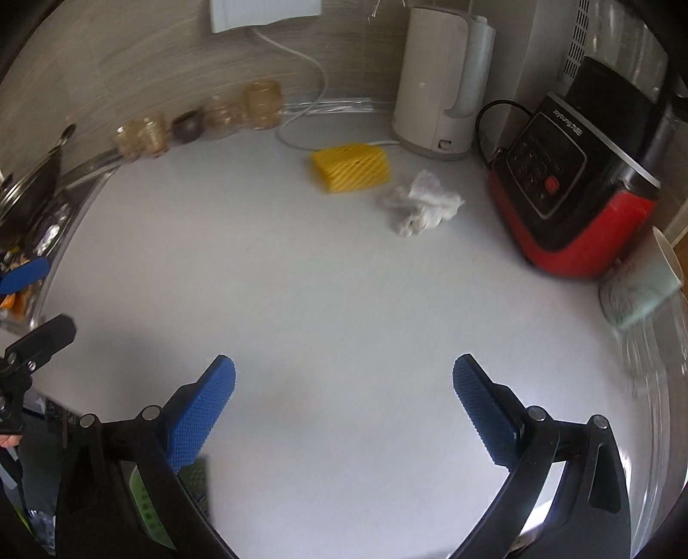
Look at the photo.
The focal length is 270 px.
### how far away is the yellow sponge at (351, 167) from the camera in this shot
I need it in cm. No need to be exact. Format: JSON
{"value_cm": 31}

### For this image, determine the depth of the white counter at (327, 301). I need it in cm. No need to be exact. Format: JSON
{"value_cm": 24}

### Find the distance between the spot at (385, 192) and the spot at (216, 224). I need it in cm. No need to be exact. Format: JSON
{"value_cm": 22}

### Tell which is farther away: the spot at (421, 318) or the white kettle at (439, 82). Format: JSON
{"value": "white kettle at (439, 82)"}

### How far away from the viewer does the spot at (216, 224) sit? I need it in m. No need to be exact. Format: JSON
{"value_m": 0.30}

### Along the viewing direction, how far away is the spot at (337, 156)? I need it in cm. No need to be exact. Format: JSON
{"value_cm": 32}

